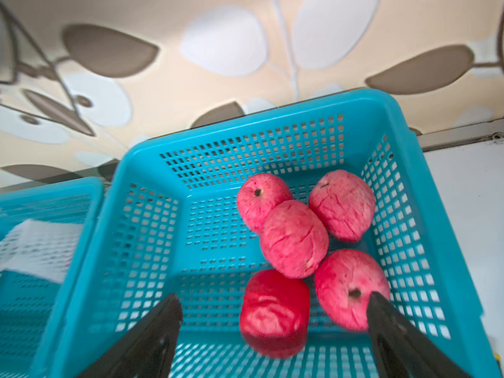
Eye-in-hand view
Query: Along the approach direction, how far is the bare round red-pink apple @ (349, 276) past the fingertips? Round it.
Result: 0.08 m
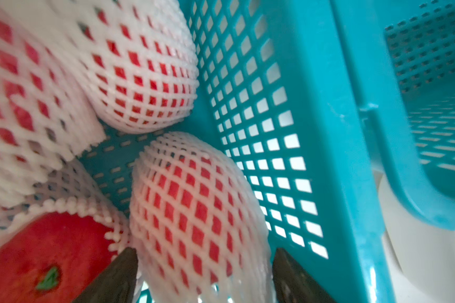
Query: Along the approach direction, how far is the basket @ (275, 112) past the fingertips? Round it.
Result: 0.03 m
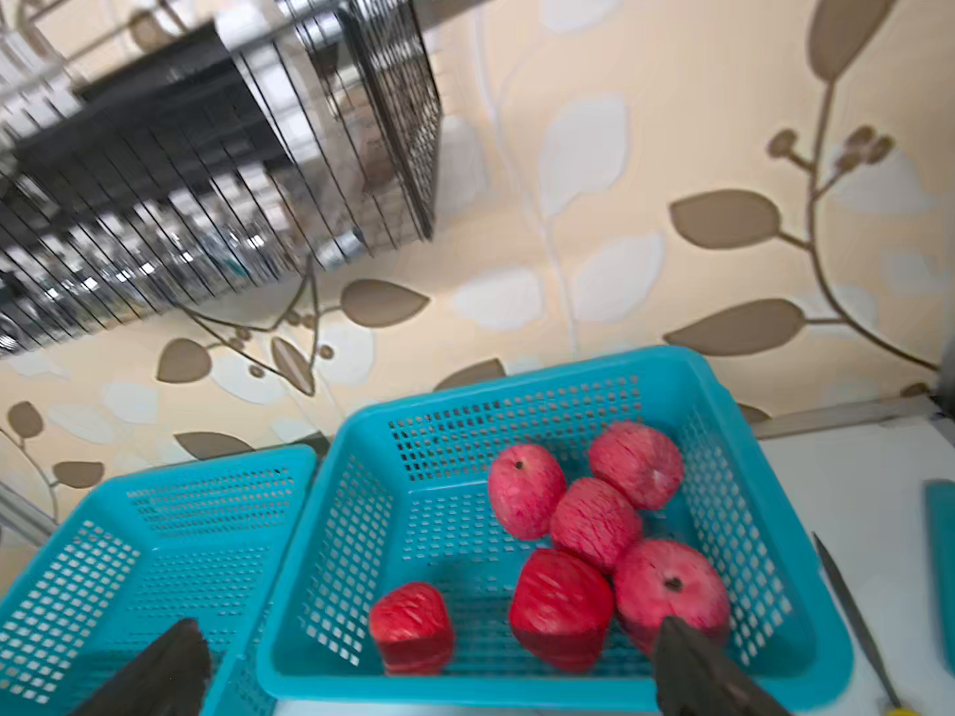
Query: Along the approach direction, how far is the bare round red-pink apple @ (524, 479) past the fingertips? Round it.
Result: 0.25 m
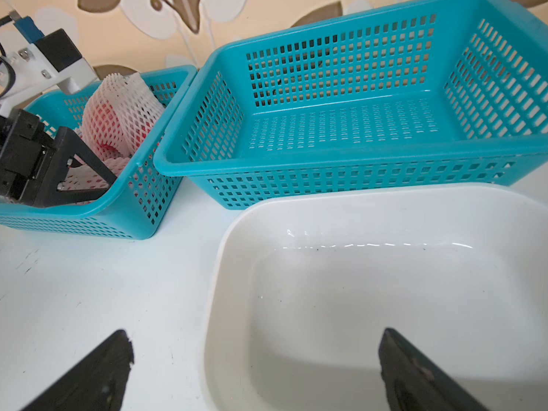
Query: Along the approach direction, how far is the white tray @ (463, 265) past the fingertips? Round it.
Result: 0.11 m
